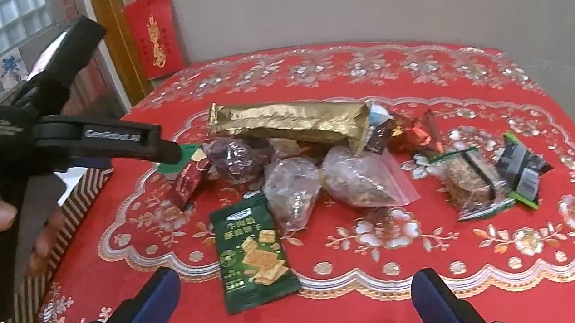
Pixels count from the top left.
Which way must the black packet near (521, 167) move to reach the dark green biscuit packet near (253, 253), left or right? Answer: Left.
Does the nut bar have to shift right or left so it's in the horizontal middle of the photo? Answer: Left.
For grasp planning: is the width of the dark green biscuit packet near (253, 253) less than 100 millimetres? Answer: Yes.
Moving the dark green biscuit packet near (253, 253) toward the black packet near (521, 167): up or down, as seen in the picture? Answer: Up.
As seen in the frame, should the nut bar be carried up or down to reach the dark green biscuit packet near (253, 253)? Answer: Down.
